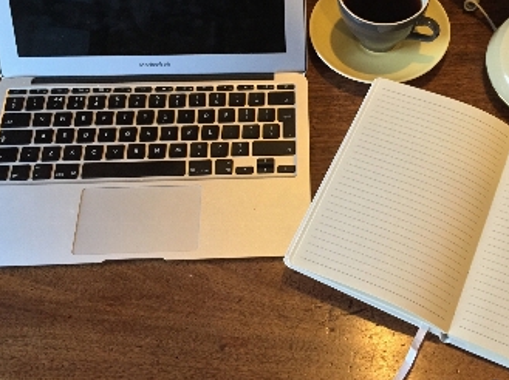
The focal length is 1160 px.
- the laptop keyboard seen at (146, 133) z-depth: 40.3 inches.
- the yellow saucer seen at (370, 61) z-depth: 42.4 inches.
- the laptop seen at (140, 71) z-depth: 41.5 inches.
